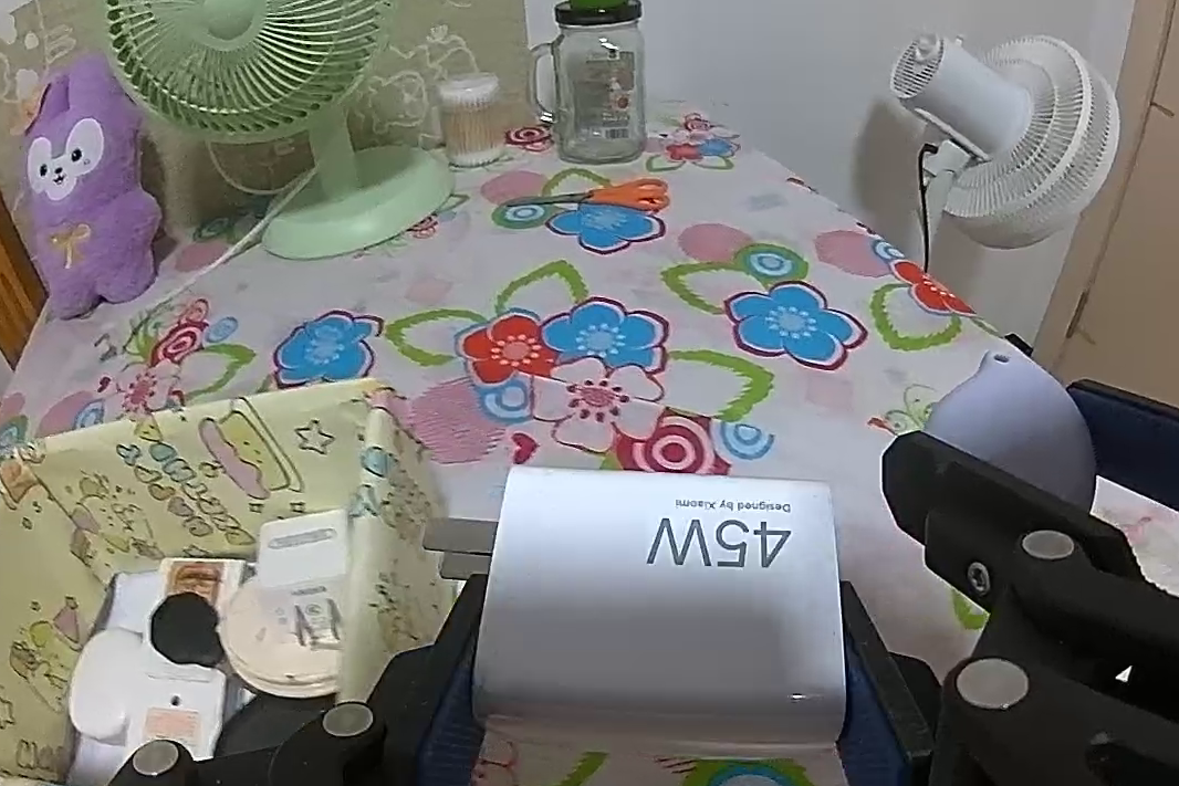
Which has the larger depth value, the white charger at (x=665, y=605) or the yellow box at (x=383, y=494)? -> yellow box
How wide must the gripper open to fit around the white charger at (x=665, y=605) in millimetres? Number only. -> 55
